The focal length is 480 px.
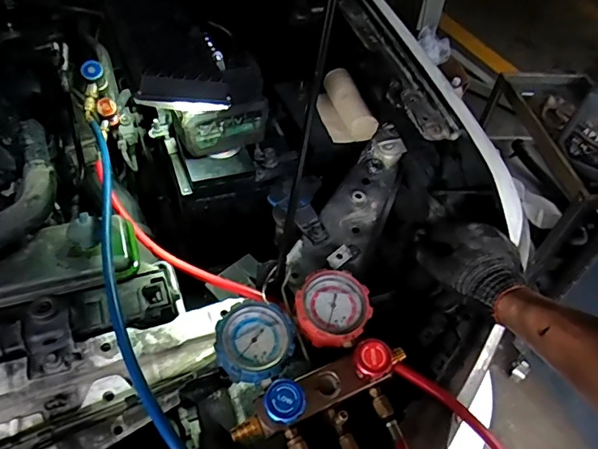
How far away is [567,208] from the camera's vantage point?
136.6 centimetres

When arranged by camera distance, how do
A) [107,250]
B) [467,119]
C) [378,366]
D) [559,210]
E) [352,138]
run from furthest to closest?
[559,210], [352,138], [467,119], [107,250], [378,366]

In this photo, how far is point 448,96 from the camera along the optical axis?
1.996 ft

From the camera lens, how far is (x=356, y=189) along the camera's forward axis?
637 millimetres

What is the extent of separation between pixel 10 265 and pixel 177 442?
28.5 cm

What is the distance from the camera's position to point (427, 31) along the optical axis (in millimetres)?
1924

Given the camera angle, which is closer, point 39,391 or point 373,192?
point 39,391

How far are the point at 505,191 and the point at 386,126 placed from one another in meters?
0.198

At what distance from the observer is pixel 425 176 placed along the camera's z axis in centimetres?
62.9

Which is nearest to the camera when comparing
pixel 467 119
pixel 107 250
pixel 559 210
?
pixel 107 250

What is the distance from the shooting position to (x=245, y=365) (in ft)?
1.358

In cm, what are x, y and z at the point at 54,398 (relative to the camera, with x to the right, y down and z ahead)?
(-22.8, 16.2, 44.4)

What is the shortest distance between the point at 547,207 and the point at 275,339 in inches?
48.50

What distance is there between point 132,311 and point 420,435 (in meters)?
0.311

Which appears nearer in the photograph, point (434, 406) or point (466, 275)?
point (434, 406)

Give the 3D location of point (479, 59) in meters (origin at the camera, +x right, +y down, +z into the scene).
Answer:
(0.693, -0.634, 1.831)

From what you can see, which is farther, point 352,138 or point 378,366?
point 352,138

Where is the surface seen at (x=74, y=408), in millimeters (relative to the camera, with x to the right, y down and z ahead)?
(-208, 170, 441)

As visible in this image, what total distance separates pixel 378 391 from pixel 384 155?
34.1 centimetres

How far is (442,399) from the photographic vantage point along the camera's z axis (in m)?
0.443

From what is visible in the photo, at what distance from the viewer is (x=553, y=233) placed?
4.344 feet

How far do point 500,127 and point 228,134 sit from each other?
1.502 m

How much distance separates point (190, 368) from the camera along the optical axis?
0.477m
